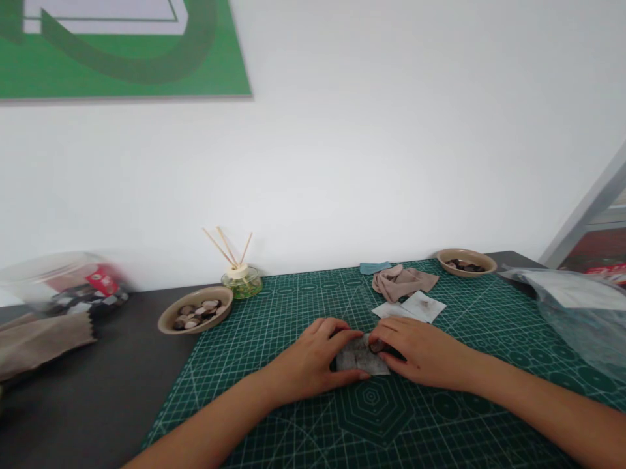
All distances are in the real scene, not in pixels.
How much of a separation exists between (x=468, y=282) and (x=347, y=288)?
0.842ft

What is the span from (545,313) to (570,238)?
37.0 centimetres

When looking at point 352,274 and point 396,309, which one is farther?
point 352,274

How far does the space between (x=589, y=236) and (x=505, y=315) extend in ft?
3.320

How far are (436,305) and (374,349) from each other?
16.2 cm

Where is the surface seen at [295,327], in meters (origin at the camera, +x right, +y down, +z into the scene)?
(-0.028, 0.208, 0.347)

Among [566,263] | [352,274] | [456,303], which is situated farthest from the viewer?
[566,263]

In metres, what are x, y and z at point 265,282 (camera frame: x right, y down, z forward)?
(-0.104, 0.145, 0.477)

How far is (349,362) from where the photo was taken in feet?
0.900

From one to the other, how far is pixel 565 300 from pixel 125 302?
81.8 cm

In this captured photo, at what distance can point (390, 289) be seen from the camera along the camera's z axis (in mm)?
368

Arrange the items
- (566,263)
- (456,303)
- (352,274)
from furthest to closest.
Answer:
(566,263) → (352,274) → (456,303)

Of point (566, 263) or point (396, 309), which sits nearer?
point (396, 309)

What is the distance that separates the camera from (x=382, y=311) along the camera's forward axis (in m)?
0.348

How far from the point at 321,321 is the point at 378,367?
0.350ft

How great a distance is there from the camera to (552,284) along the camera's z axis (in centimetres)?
31.5

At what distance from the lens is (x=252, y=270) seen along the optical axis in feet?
1.433

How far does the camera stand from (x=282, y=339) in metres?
0.327

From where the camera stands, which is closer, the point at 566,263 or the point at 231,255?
the point at 231,255

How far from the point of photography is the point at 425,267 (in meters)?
0.460

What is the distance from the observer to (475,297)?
0.354 meters

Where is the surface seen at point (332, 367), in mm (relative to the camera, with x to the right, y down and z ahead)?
(29, 243, 276)

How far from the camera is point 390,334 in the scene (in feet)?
0.837
